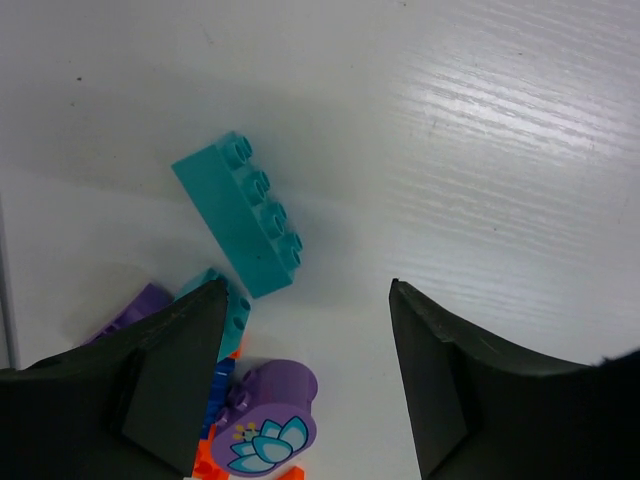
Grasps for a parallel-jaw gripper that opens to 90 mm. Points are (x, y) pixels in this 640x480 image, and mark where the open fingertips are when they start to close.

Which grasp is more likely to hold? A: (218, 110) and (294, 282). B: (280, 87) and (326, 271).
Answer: A

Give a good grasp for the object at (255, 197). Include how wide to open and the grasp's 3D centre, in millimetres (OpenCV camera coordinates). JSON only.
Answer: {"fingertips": [[174, 139], [311, 265]], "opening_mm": 80, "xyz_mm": [-34, -15, 173]}

